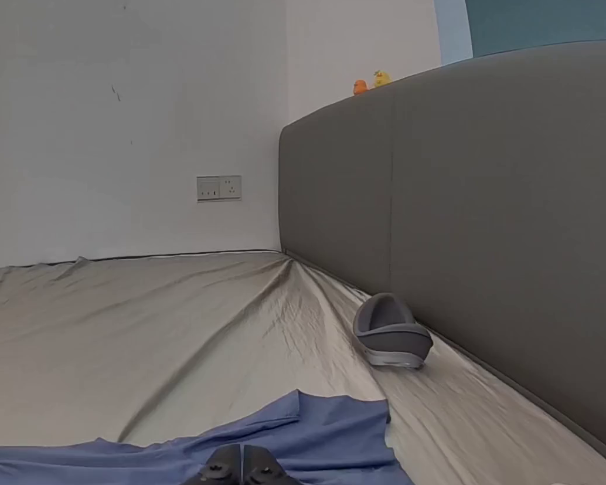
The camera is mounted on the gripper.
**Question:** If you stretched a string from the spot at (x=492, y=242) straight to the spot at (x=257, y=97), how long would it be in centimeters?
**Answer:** They're about 108.2cm apart.

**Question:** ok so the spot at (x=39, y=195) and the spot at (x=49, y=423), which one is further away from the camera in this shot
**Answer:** the spot at (x=39, y=195)

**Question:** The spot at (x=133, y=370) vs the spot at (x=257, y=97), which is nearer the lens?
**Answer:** The spot at (x=133, y=370) is the nearer one.

